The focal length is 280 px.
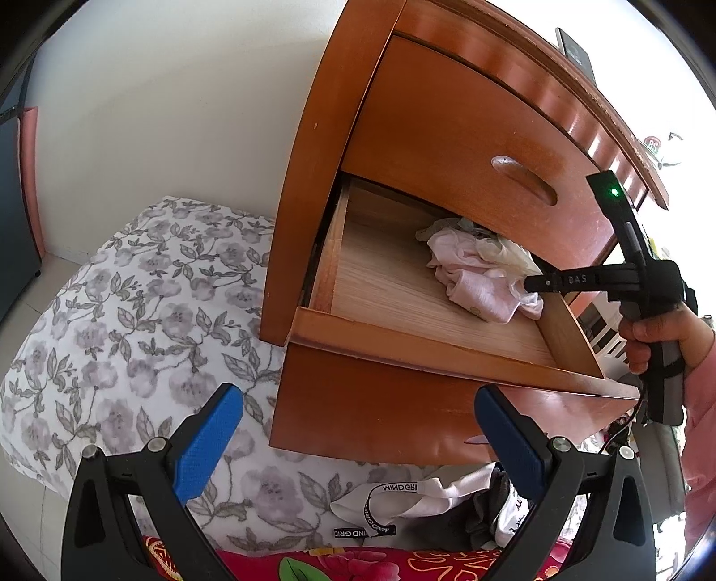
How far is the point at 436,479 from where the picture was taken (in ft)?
0.712

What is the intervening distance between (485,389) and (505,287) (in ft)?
0.710

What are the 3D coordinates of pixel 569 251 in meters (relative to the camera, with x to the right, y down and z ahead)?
(0.285, -0.074, 0.280)

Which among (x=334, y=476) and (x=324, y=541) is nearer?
(x=324, y=541)

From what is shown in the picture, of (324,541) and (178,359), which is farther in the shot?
(178,359)

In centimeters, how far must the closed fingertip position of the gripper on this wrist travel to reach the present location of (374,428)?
4.3

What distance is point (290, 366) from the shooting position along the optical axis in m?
0.107

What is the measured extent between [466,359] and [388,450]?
0.105m

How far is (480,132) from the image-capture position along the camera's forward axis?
0.665 feet

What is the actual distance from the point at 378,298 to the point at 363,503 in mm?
227

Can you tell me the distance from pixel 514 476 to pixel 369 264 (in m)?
0.276

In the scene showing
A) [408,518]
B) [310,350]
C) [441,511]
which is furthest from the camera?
[408,518]

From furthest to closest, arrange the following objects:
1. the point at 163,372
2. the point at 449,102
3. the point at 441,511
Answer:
1. the point at 163,372
2. the point at 441,511
3. the point at 449,102

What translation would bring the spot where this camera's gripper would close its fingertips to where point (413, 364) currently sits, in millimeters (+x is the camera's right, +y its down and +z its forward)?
(23, -11, -24)

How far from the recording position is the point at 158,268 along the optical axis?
414mm

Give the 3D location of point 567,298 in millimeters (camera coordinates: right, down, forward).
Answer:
(332, -13, 339)

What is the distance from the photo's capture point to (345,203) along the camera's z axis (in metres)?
0.279

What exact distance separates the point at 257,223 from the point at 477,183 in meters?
0.523

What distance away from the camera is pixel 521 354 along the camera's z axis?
30.8 centimetres

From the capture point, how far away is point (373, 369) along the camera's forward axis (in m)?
0.108

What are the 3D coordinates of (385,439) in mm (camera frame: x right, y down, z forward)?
(19, 87, 163)

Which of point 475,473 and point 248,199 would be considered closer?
point 475,473

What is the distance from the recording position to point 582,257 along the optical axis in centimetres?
28.3

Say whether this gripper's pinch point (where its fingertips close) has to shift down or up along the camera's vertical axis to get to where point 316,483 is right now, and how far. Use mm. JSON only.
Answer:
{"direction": "down", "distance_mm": 179}

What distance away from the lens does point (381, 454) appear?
0.605ft

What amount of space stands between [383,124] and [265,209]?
521 millimetres

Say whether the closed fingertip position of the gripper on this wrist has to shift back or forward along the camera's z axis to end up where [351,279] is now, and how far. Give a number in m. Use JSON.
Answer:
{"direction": "forward", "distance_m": 0.159}
